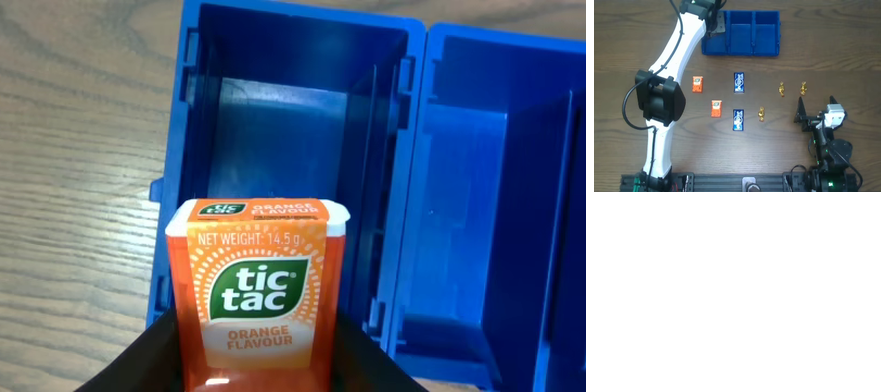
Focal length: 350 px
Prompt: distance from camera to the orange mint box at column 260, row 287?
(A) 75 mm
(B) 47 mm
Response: A

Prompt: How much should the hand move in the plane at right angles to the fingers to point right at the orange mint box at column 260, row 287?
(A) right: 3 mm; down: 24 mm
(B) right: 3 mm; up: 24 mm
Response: B

